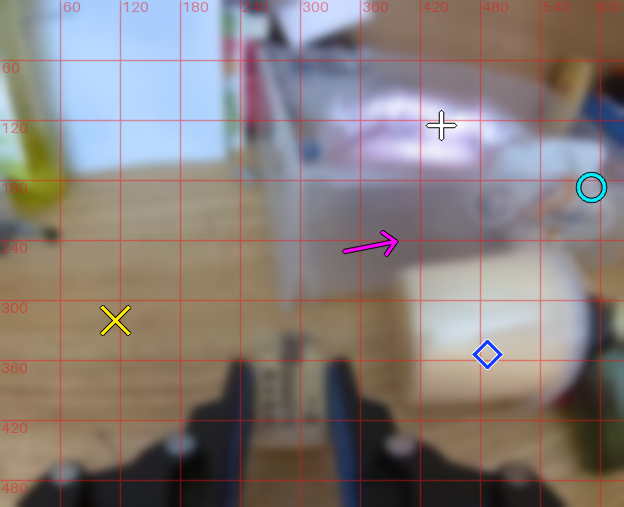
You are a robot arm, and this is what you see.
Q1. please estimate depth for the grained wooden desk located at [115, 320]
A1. 165 mm

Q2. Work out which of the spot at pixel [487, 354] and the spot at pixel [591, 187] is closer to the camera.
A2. The spot at pixel [487, 354]

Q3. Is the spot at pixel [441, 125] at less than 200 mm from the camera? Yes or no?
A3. Yes

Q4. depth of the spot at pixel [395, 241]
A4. 160 mm

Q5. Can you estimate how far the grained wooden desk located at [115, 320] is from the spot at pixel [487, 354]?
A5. 159 mm

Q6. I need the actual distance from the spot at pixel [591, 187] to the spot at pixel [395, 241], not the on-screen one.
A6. 109 mm

